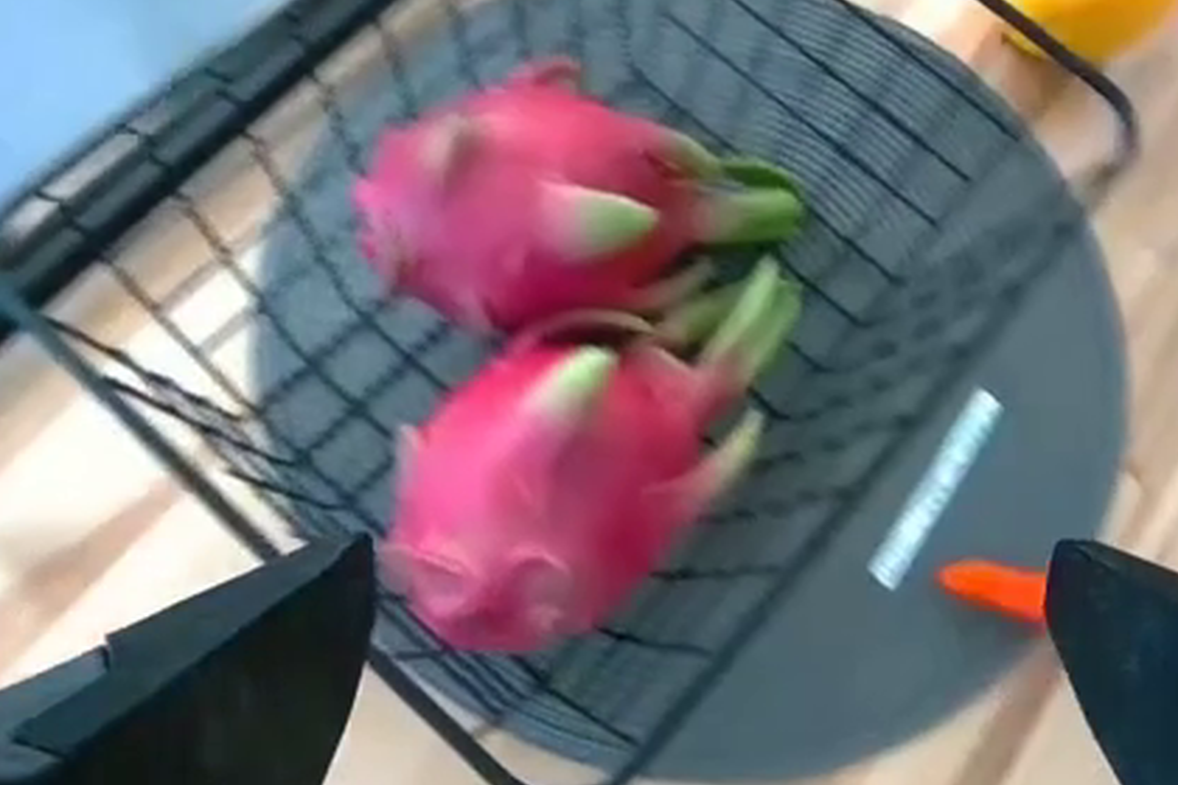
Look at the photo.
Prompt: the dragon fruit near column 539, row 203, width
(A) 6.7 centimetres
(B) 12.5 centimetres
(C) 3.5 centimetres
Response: B

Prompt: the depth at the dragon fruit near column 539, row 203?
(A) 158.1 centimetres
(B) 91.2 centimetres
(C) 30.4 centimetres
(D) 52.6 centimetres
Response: C

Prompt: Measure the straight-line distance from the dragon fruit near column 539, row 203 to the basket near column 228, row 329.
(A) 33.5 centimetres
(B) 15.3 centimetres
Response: B

